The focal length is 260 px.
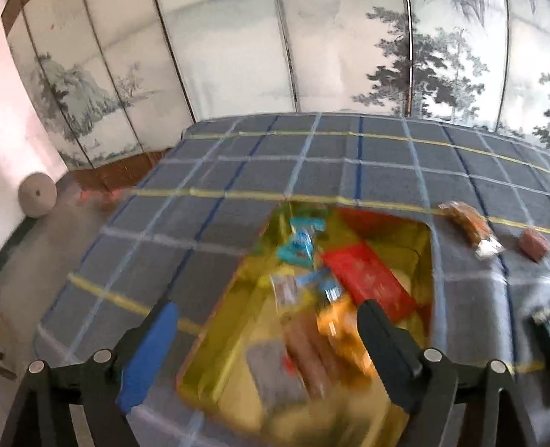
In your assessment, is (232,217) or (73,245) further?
(73,245)

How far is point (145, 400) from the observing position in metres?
0.195

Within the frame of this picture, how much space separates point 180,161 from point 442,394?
578mm

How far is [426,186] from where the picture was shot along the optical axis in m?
0.359

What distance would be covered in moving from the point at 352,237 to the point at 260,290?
12.8cm

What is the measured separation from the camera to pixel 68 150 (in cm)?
148.7

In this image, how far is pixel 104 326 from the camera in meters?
0.264

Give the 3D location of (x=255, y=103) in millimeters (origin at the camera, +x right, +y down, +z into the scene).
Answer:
(-86, -549, 1095)

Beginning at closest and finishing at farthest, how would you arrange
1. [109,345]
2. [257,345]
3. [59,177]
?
1. [257,345]
2. [109,345]
3. [59,177]

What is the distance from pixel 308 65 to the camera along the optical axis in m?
0.929

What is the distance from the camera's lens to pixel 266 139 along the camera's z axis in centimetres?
53.8

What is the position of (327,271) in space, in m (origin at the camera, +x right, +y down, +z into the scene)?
(0.055, 0.050, 0.263)

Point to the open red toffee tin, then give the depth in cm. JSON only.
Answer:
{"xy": [425, 249], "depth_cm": 24.9}

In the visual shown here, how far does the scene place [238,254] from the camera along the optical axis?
322 millimetres

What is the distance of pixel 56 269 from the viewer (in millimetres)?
1349

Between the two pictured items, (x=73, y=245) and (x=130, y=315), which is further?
(x=73, y=245)

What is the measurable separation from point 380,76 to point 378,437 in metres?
1.096

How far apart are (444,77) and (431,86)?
77 millimetres

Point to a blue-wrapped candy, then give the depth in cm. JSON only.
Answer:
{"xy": [300, 241], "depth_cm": 28.6}
